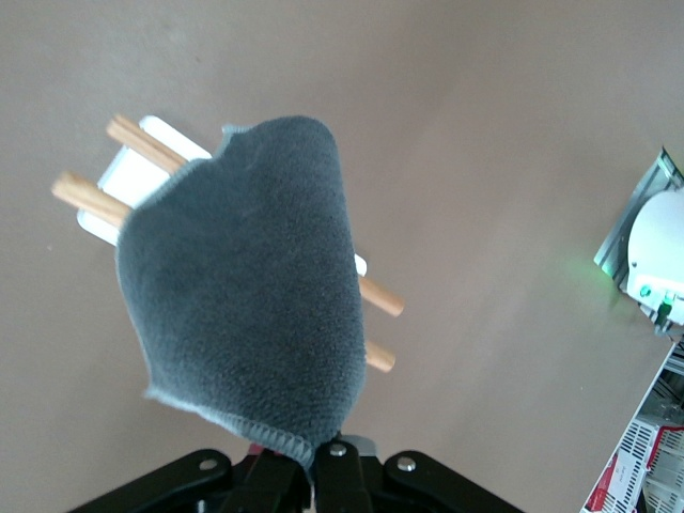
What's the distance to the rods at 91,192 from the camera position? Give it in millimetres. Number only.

221

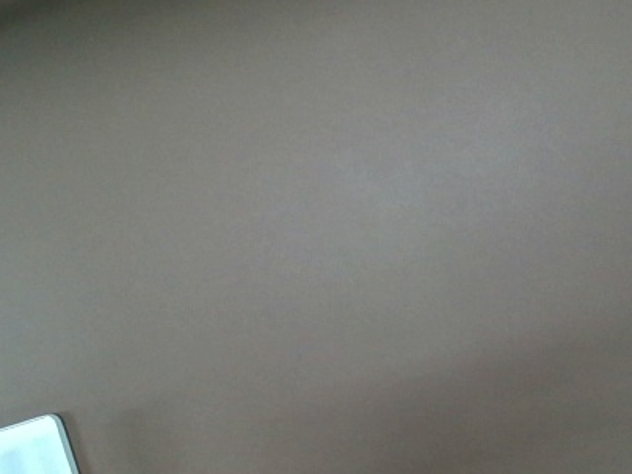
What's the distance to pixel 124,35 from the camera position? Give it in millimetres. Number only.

586

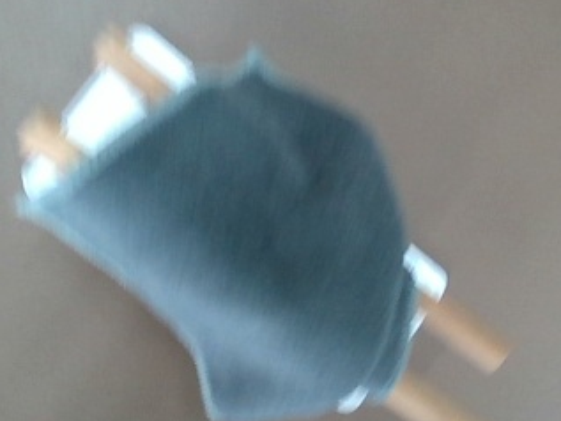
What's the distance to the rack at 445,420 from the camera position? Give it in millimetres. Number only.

309

